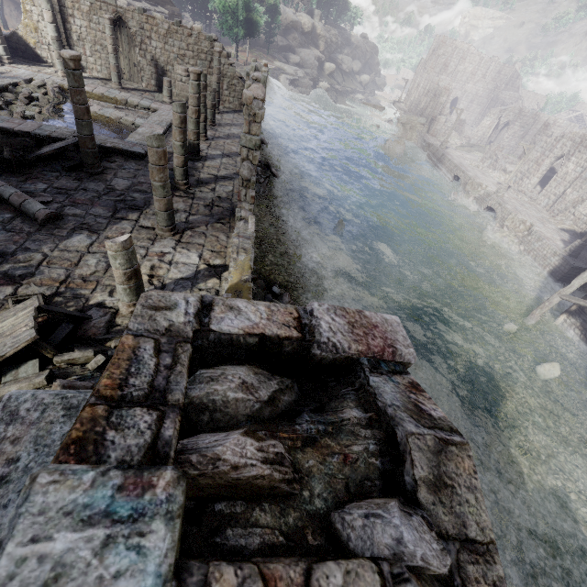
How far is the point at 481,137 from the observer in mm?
47938

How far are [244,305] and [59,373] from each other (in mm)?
6452

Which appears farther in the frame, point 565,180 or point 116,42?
point 565,180

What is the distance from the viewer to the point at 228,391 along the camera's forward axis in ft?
3.59

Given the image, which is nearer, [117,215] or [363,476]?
[363,476]

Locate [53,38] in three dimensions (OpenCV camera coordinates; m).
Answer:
(-15.82, -16.79, 19.36)

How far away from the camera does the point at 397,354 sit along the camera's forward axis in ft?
4.77

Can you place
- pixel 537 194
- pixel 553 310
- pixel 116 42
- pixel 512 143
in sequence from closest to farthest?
1. pixel 553 310
2. pixel 116 42
3. pixel 537 194
4. pixel 512 143

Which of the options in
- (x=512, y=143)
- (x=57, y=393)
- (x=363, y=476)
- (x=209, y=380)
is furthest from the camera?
(x=512, y=143)

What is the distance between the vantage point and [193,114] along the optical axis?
1405 centimetres

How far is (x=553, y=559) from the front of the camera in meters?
8.68

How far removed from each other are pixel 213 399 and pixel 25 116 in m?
22.0

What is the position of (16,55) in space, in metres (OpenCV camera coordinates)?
(-20.40, -17.50, 21.58)

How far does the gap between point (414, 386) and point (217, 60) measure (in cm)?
2649

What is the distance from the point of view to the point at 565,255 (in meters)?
21.7

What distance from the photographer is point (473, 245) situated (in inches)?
944

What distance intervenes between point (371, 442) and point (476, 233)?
98.2ft

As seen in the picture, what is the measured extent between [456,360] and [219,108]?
994 inches

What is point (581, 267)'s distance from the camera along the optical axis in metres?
20.7

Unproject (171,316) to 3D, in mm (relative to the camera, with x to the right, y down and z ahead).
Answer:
(-542, 104, 1309)

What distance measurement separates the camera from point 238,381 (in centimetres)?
117

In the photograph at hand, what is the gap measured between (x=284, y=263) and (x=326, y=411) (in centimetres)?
1418
